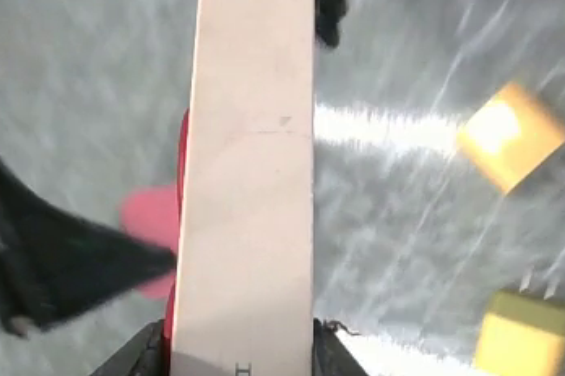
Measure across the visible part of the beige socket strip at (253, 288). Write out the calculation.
Actual size: about 2.7 cm
Endpoints: (177, 287), (310, 289)
Apparent size = sqrt((310 - 177)^2 + (289 - 287)^2) = 133 px
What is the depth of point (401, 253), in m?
0.39
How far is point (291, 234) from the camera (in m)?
0.13
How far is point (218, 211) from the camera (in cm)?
13.6
